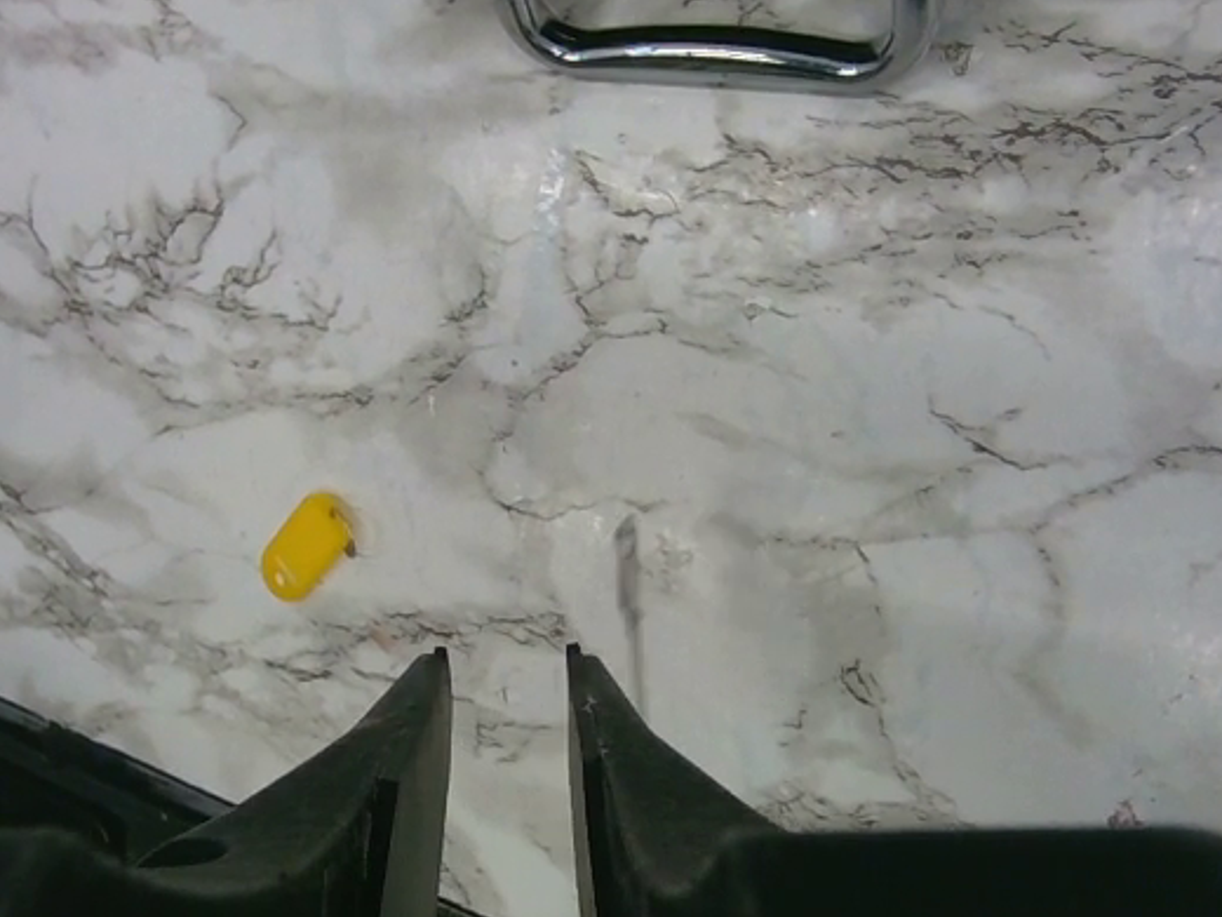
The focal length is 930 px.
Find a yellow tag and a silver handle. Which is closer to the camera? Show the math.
Yellow tag: pixel (313, 537), depth ≈ 31.2 cm
Silver handle: pixel (659, 55), depth ≈ 22.2 cm
Comparison: 22.2 < 31.2
Closer to the camera: silver handle
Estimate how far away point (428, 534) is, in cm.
29.6
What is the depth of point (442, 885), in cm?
32.8
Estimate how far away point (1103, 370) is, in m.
0.206
